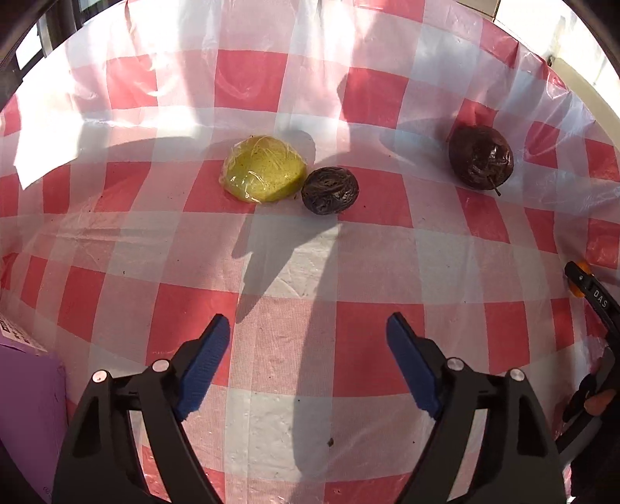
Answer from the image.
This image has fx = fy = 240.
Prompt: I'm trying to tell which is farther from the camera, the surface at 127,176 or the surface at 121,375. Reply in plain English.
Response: the surface at 127,176

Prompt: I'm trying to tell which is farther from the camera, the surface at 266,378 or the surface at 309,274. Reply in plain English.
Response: the surface at 309,274

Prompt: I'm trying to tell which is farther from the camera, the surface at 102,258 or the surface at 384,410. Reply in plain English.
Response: the surface at 102,258

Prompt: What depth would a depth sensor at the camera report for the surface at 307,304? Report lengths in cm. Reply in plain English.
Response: Looks like 13.4 cm.

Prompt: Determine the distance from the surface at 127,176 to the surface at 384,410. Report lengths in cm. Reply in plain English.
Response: Looks like 27.5 cm.

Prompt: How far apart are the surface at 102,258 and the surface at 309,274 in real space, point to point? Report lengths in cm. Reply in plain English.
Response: About 16.4 cm apart.

